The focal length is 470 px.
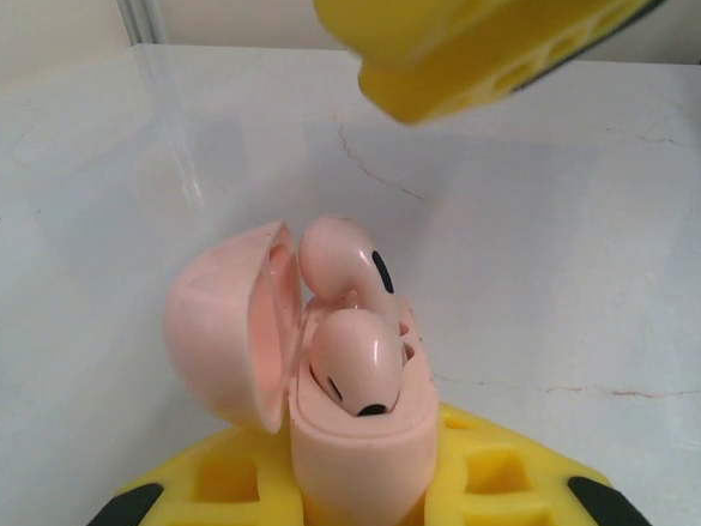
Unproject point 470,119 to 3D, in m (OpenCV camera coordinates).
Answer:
(0.098, -0.117, 0.380)

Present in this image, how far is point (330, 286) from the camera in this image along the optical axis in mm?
79

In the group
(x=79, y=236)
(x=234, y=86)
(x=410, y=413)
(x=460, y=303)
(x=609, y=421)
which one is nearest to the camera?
(x=410, y=413)

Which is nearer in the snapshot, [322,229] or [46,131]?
[322,229]

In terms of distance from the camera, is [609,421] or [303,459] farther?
[609,421]

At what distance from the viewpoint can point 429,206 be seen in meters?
0.280

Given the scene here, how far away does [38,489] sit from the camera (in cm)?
15.9

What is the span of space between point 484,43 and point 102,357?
0.194 meters

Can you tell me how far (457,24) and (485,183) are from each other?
9.94 inches

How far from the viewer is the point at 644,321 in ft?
0.652

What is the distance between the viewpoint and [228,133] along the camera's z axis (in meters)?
0.386

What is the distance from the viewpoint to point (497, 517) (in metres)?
0.059

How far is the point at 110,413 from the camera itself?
0.181 meters

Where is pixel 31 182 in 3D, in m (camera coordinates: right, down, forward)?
(-0.229, -0.058, 0.339)

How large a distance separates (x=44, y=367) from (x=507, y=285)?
20.8 cm

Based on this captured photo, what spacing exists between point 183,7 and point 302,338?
2.415ft

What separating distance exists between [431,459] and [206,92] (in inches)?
18.89

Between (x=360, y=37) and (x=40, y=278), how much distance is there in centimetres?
25.3

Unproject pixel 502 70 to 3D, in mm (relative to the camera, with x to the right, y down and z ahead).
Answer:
(29, -37, 89)

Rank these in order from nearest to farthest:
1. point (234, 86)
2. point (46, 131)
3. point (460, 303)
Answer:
1. point (460, 303)
2. point (46, 131)
3. point (234, 86)

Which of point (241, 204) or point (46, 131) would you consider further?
point (46, 131)

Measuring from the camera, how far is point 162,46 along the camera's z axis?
63.9cm

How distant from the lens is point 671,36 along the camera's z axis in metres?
0.497
